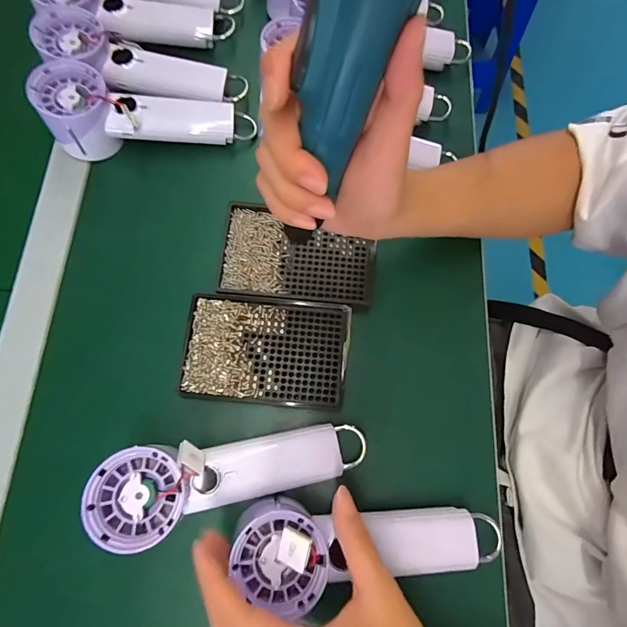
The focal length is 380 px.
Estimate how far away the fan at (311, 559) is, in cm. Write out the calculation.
Endpoints: (232, 542), (497, 557)
Actual size ≈ 19.0 cm
Size in pixels = √((497 - 232)² + (557 - 542)²) = 265 px
Depth = focal length · actual size / size in pixels = 380 · 19.0 / 265 = 27.2 cm
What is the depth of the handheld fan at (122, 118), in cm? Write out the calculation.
Endpoints: (27, 78), (253, 139)
Actual size ≈ 22.6 cm
Size in pixels = √((253 - 27)² + (139 - 78)²) = 234 px
Depth = focal length · actual size / size in pixels = 380 · 22.6 / 234 = 36.7 cm
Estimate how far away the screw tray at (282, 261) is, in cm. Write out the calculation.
Endpoints: (223, 246), (374, 263)
Actual size ≈ 13.9 cm
Size in pixels = √((374 - 223)² + (263 - 246)²) = 152 px
Depth = focal length · actual size / size in pixels = 380 · 13.9 / 152 = 34.8 cm
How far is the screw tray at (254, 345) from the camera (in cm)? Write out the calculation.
Endpoints: (186, 341), (348, 357)
Actual size ≈ 13.9 cm
Size in pixels = √((348 - 186)² + (357 - 341)²) = 163 px
Depth = focal length · actual size / size in pixels = 380 · 13.9 / 163 = 32.4 cm
